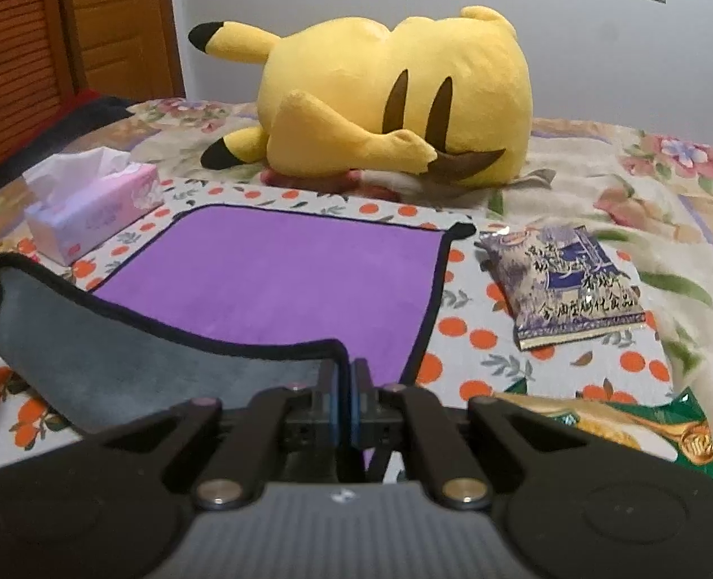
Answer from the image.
<question>Could you estimate how far the purple snack packet located at <567, 284> is from the camera?</question>
<answer>Roughly 28.0 centimetres.</answer>
<question>What's the range from the camera to the spot at pixel <636, 320>?</question>
<answer>Somewhere near 27.1 centimetres.</answer>
<question>How far from the camera would you say the green packet located at <624, 424> is?</question>
<answer>Close to 16.7 centimetres.</answer>
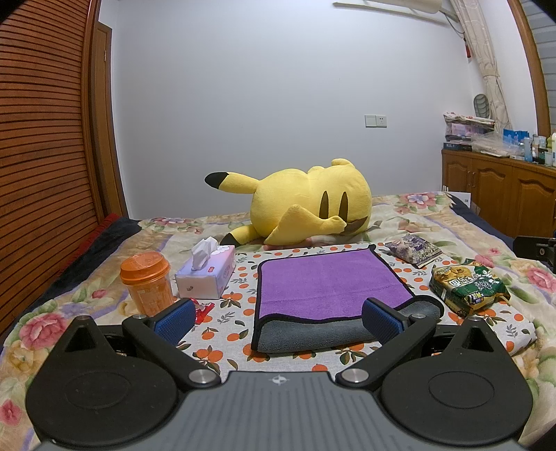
<question>Could you estimate how far the towel located at <323, 288> is from the camera?</question>
<answer>Roughly 49.2 centimetres.</answer>
<question>What's the range from the camera to the spot at pixel <429, 68>?</question>
<answer>Somewhere near 145.8 centimetres.</answer>
<question>How far from the camera would you say the spot at pixel <465, 84> is?</question>
<answer>Close to 146.5 centimetres.</answer>
